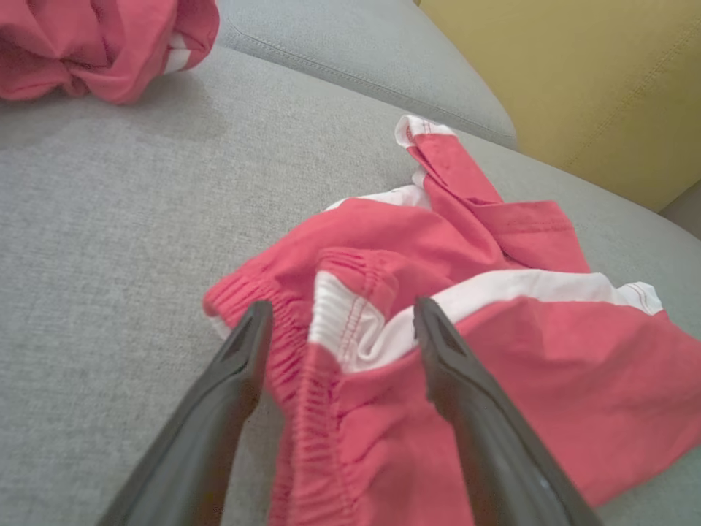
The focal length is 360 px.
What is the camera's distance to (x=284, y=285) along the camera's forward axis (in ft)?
0.405

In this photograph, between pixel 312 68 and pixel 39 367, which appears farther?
pixel 312 68

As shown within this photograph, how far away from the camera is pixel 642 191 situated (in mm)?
653

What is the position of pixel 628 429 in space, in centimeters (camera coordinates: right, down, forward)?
(13.4, 8.0, 16.6)

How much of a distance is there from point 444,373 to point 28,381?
0.405 feet

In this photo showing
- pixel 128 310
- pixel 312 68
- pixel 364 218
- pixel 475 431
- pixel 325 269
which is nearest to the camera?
pixel 475 431

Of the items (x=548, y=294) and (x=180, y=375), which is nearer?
(x=180, y=375)

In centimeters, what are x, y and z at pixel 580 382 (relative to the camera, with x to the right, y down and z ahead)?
(10.1, 5.3, 15.5)

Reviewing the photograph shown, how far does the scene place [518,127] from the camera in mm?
729

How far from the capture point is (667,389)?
175 millimetres

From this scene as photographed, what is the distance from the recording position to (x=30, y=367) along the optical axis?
0.105 metres

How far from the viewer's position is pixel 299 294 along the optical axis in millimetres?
123

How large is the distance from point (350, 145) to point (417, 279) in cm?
16.8

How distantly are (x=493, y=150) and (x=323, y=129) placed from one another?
8.23 inches

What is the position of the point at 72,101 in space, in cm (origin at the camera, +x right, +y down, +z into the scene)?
(-14.8, -8.6, 18.4)

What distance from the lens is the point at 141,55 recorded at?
178 mm

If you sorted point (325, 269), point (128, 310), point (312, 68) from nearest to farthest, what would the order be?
point (325, 269), point (128, 310), point (312, 68)

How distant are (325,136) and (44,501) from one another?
0.783ft

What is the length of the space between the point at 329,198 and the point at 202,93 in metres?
0.117

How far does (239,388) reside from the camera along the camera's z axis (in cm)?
7.4

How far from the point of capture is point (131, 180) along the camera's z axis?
164mm

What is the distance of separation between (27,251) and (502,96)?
0.887 metres

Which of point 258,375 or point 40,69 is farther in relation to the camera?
point 40,69
